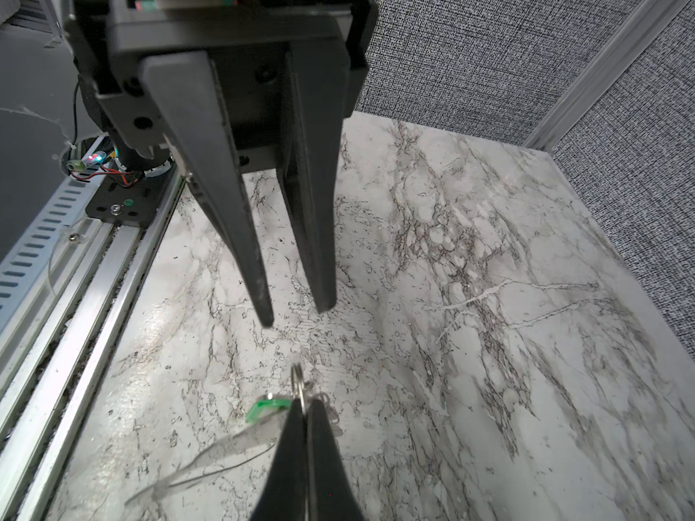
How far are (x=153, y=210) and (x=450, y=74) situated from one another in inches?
24.52

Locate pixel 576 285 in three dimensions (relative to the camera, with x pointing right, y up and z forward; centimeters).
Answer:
(32.9, -3.4, 47.9)

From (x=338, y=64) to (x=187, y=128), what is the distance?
0.168ft

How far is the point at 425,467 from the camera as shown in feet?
0.92

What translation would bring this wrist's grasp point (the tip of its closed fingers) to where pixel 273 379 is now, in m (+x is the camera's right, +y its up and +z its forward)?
(-0.058, -0.060, 0.182)

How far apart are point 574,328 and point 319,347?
34.6 centimetres

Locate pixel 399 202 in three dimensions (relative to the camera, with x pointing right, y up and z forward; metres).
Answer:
(0.078, 0.086, 0.474)

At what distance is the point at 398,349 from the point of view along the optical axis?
13.17 inches

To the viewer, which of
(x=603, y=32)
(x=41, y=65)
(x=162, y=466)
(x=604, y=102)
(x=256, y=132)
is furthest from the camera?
(x=604, y=102)

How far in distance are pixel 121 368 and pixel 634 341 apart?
617 millimetres

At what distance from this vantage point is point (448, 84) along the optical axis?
25.42 inches

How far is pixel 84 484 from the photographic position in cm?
19.6

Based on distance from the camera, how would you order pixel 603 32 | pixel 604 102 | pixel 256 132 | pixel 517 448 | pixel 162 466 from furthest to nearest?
pixel 604 102 > pixel 603 32 > pixel 517 448 > pixel 162 466 > pixel 256 132

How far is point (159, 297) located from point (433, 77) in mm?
648

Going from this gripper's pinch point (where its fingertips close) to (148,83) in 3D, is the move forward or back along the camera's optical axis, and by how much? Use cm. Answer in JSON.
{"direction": "back", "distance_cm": 2.1}

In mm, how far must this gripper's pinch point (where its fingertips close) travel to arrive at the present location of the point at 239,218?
63

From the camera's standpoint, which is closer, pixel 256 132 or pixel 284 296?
pixel 256 132

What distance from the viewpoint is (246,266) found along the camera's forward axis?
94mm

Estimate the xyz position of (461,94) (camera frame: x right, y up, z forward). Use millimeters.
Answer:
(244, 341, 666)

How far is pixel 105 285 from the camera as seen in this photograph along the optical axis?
0.27 m

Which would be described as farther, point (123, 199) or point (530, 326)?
point (530, 326)

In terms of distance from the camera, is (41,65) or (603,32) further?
(603,32)

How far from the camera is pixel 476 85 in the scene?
2.154 ft

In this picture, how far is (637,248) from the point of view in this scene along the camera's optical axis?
1.870ft

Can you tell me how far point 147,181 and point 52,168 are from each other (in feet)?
0.39

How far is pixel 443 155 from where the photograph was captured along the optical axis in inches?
23.15

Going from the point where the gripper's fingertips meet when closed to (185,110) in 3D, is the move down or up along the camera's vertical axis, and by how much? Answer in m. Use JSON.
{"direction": "up", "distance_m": 0.088}
